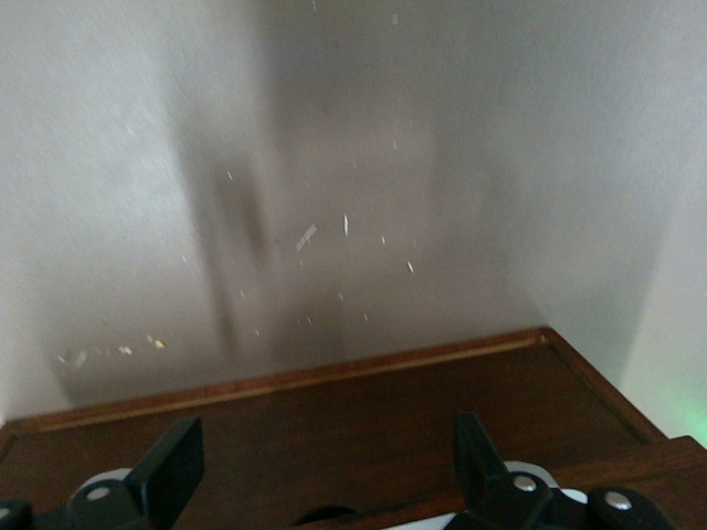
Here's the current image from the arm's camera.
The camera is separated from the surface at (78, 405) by 25 centimetres.
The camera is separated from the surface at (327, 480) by 21 centimetres.
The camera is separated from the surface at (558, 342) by 29 centimetres.
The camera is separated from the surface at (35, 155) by 19 centimetres.
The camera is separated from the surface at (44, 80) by 18 centimetres.
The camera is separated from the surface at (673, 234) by 28 centimetres.
